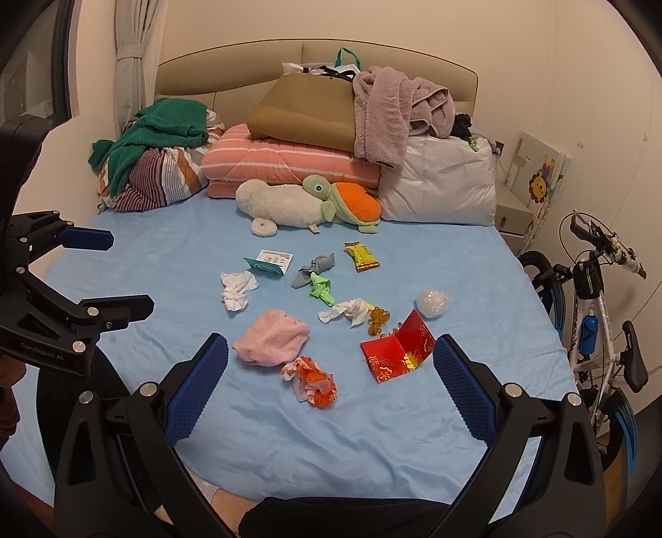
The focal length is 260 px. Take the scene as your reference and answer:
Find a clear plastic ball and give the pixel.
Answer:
(432, 301)

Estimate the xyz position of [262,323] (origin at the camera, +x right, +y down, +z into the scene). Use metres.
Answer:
(-0.120, 0.100, 0.423)

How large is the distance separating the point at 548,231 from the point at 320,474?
1616 mm

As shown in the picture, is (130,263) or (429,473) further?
(130,263)

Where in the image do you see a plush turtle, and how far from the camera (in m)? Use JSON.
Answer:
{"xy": [343, 203], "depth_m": 0.729}

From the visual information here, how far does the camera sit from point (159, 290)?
0.529 m

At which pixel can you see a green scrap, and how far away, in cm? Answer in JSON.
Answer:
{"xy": [320, 287], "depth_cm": 56.2}

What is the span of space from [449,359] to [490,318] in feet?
1.902

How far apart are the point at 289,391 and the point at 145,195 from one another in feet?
2.920

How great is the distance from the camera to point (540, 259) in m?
0.883

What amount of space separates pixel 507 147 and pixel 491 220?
83.4 cm

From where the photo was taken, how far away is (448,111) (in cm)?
66.2

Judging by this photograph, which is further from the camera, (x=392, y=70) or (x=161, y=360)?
(x=392, y=70)

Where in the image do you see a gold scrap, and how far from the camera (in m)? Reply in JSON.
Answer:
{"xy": [377, 320], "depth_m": 0.519}

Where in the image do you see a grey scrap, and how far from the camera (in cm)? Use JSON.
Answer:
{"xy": [314, 267], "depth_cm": 60.9}

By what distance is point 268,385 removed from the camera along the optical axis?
40.3cm

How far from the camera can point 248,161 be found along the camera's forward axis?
748 mm

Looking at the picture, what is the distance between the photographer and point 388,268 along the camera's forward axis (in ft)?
2.147

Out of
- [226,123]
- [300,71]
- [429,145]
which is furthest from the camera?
[226,123]

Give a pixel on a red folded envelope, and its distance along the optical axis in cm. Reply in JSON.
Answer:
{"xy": [396, 350], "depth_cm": 47.9}

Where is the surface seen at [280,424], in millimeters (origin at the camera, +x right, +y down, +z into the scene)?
(-83, 258, 352)

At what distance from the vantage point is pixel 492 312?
0.561 m

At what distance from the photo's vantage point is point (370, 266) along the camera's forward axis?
2.118 ft
